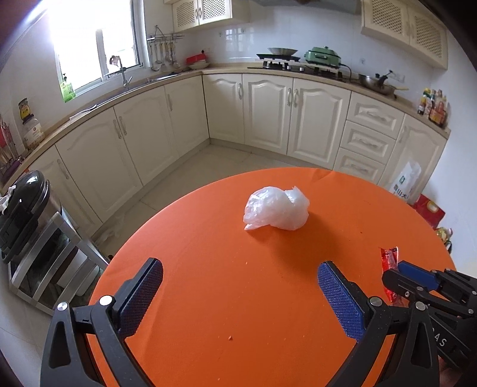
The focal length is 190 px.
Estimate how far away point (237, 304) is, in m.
0.17
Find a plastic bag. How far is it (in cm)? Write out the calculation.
Location: (275, 207)
Edges: (276, 187), (276, 226)
Span in pixels = 226 - 187 = 39 px
True span: about 4.2 cm
Depth = focal length * true span / span in pixels = 190 * 4.2 / 39 = 20.5 cm
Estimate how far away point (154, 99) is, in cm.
103.5
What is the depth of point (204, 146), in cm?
170.5
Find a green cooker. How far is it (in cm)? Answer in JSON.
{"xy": [313, 57], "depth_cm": 86.4}
